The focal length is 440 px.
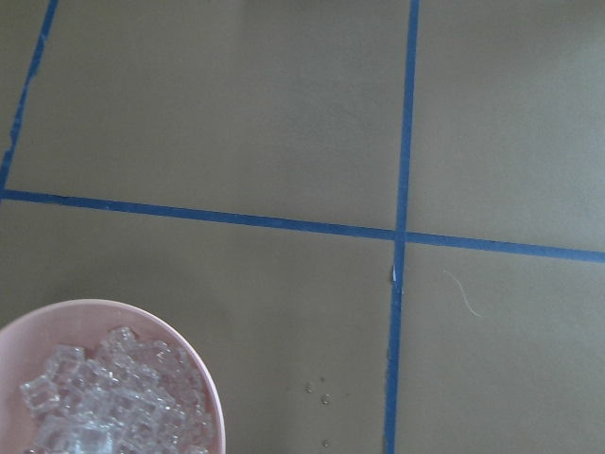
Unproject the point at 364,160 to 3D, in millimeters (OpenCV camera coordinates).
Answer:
(62, -66, 444)

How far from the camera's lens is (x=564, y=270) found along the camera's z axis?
417mm

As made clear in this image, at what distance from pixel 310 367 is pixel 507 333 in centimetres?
18.5

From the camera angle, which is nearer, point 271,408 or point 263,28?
point 271,408

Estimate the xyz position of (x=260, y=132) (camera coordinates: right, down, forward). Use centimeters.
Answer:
(-4.5, -9.6, 45.1)

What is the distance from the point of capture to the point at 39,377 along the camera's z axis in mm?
362

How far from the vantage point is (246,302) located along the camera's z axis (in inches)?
16.23

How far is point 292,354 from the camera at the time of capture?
401mm

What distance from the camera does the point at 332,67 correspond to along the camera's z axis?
468 mm

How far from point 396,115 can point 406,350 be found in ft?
0.770

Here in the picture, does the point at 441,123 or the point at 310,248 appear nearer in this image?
the point at 310,248

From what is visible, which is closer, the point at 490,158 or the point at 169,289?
the point at 169,289

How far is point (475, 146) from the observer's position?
0.446 meters

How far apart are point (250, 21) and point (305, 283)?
0.295 m

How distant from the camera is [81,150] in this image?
17.63 inches

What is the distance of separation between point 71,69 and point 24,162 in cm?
11.2

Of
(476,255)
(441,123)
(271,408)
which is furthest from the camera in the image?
(441,123)

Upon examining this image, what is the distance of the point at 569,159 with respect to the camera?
443 millimetres

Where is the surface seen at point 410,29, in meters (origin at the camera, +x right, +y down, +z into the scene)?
(0.117, -0.214, 0.478)

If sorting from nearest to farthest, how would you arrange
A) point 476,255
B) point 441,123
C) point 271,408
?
1. point 271,408
2. point 476,255
3. point 441,123

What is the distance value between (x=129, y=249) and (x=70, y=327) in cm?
9.6

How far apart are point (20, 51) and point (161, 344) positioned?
0.363 m

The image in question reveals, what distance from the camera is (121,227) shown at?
1.409 feet
